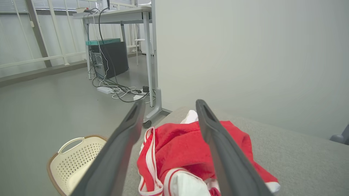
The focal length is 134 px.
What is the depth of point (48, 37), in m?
1.968
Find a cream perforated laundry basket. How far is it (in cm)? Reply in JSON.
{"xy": [74, 160], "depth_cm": 63.6}
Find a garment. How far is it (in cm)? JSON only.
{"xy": [180, 145], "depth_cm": 22.6}
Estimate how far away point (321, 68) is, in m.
0.485
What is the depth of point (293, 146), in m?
0.319
